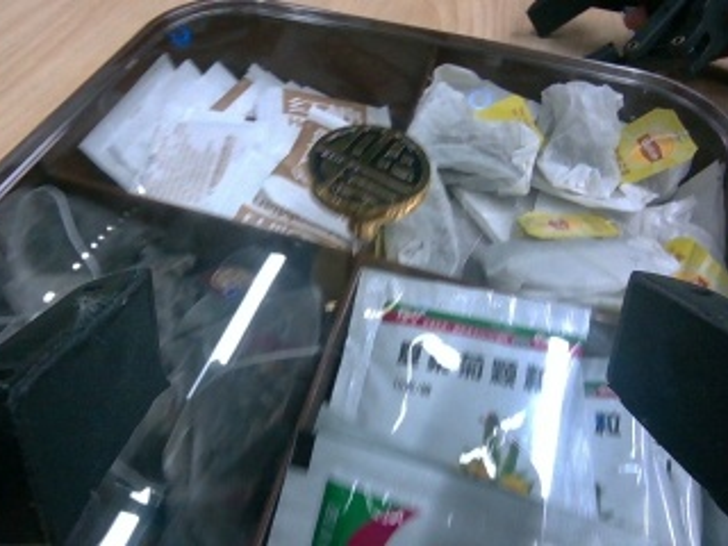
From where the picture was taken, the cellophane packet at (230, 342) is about 5.8 inches away.
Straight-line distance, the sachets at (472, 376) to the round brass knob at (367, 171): 2.5 inches.
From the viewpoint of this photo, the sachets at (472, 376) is 5.6 inches away.
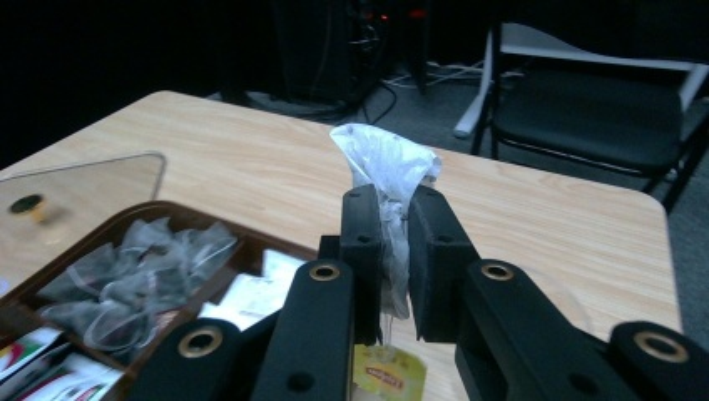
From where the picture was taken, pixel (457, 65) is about 83.0 inches away.
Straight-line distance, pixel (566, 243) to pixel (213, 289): 12.6 inches.
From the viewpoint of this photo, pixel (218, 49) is 58.6 inches away.
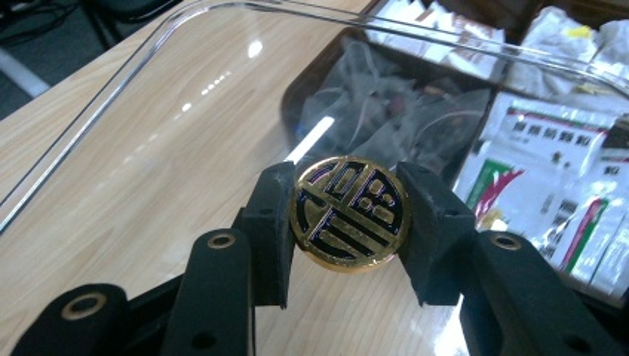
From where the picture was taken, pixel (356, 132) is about 8.7 inches away.
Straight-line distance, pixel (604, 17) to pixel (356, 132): 9.6 inches.
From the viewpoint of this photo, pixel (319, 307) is 8.3 inches away.
